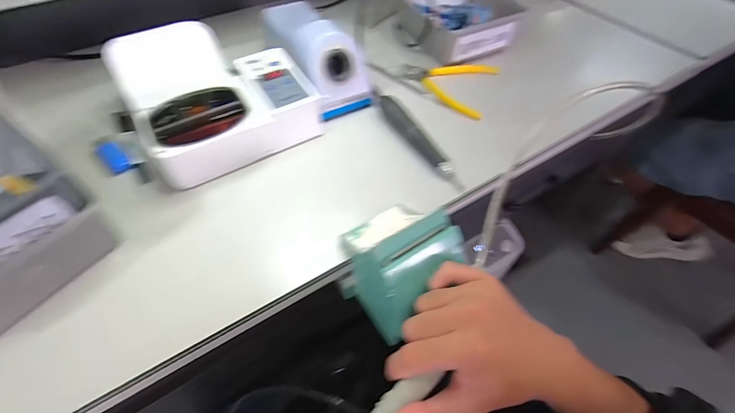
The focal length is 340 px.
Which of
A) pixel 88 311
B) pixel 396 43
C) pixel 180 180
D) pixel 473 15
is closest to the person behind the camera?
pixel 88 311

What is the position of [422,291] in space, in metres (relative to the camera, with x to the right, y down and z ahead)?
(0.044, 0.069, 0.276)

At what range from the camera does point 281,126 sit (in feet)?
1.373

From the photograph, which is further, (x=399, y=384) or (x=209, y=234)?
(x=209, y=234)

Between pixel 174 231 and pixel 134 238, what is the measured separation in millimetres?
39

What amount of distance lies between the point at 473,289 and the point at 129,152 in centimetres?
41.9

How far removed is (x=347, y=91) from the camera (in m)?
0.450

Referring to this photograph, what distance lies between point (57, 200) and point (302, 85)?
10.29 inches

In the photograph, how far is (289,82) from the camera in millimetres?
416

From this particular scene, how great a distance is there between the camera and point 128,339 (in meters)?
0.341

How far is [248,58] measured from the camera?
1.420 ft

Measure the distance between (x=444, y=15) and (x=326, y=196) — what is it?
0.365 meters

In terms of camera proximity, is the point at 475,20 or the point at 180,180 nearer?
the point at 180,180

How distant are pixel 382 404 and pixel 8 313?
1.054 ft

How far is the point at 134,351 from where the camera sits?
342 mm

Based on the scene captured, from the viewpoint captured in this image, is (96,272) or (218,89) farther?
(218,89)

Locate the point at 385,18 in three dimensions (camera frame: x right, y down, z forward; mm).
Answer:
(32, -344, 623)

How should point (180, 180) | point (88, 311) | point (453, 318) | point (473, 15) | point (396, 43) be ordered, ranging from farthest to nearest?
1. point (396, 43)
2. point (473, 15)
3. point (180, 180)
4. point (88, 311)
5. point (453, 318)

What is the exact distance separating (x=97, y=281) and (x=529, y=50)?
3.266 ft

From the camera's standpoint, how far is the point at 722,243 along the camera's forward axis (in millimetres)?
1161

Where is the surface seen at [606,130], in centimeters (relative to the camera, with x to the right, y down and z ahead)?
(32.4, -10.3, 46.4)

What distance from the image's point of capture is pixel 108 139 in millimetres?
421

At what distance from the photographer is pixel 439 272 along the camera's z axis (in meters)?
0.275
